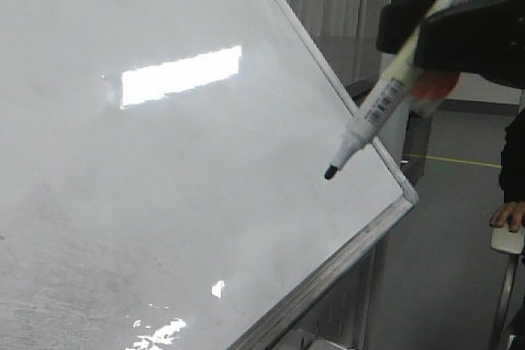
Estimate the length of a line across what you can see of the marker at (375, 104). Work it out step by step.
Real size ≈ 1.4 cm
Endpoints: (366, 98), (389, 114)
Size in the image = sqrt((389 - 366)^2 + (114 - 98)^2) = 28 px
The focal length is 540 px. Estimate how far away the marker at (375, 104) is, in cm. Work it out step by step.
Depth = focal length * real size / size in the image = 540 * 1.4 / 28 = 27.0 cm
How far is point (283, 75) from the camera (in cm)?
55.4
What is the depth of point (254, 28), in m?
0.55
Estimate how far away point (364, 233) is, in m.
0.53
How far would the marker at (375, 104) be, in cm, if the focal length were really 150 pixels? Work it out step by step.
Depth = focal length * real size / size in the image = 150 * 1.4 / 28 = 7.5 cm
